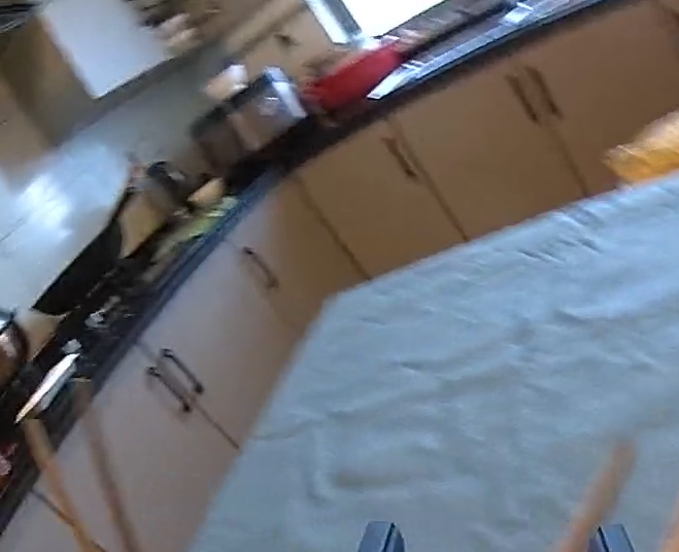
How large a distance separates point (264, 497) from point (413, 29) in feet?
6.253

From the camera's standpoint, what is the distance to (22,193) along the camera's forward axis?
173.4cm

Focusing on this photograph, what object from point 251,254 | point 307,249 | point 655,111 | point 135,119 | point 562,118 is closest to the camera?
point 655,111

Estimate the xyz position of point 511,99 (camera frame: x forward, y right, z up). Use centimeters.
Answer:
(147.3, 40.0, 44.2)

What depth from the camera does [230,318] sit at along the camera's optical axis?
1.491 metres

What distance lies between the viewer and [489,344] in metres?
0.490

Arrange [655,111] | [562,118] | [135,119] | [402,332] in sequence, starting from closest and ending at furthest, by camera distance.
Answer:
1. [402,332]
2. [655,111]
3. [562,118]
4. [135,119]

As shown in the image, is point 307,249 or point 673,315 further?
point 307,249

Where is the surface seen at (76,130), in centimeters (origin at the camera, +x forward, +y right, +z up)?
(185.3, -84.5, 47.5)

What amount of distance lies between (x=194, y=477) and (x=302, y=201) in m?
0.879

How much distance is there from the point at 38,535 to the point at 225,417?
20.72 inches

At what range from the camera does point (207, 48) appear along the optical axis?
2.321 metres

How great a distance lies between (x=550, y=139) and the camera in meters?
1.492

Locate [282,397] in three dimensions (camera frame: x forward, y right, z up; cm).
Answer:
(64.5, -6.0, -12.2)

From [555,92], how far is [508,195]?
322 millimetres

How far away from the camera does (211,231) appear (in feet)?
5.041

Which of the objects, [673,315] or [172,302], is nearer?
[673,315]

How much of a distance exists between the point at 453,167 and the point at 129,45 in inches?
42.84

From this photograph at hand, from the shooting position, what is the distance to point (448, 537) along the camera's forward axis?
34.8 centimetres

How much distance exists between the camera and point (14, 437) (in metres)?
1.109

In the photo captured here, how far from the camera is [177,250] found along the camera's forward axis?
157.0 cm

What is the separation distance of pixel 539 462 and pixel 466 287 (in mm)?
263

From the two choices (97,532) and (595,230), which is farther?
(97,532)
